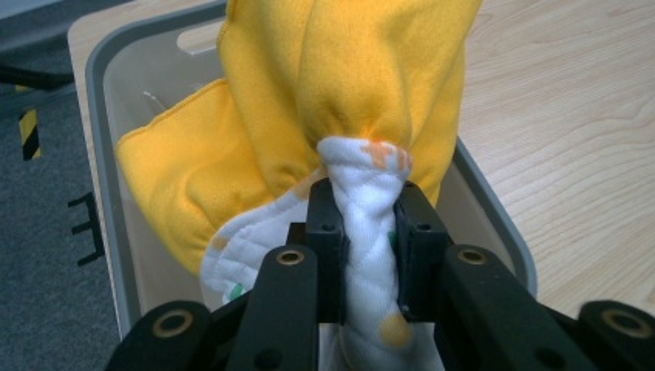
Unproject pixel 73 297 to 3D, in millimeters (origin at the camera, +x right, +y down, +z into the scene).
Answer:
(-654, 287, 854)

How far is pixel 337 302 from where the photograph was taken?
0.257ft

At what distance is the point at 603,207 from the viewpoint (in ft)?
0.866

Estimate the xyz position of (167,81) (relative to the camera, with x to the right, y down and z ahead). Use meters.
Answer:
(-0.130, -0.085, 0.272)

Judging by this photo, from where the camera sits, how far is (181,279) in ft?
0.718

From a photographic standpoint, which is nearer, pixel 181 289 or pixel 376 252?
pixel 376 252

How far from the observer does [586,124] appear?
294 millimetres

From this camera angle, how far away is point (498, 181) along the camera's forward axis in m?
0.275

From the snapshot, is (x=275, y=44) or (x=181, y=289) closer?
(x=275, y=44)

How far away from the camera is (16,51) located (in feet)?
3.723

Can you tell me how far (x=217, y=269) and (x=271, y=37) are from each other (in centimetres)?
8.1

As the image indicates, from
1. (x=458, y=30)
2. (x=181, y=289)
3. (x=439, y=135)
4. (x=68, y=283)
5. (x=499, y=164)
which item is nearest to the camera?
(x=458, y=30)

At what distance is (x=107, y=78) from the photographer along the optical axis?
0.744ft

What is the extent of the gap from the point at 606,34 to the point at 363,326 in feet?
1.357

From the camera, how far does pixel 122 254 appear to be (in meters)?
0.171

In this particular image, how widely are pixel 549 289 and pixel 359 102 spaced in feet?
0.807

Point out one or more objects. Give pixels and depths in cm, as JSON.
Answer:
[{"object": "yellow cloth", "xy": [363, 85], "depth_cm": 7.2}]

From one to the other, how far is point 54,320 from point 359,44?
43.06 inches
